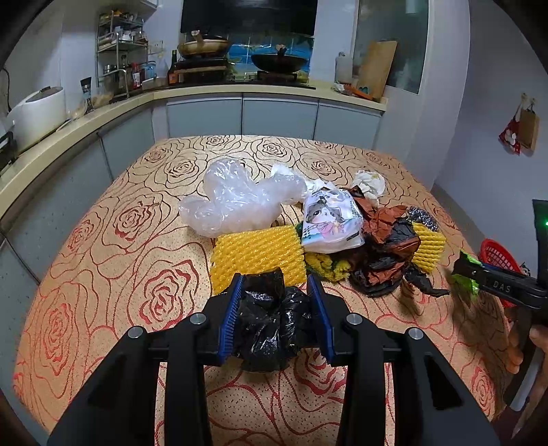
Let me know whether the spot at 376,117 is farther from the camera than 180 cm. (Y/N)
N
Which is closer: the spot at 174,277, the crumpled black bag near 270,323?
The crumpled black bag near 270,323
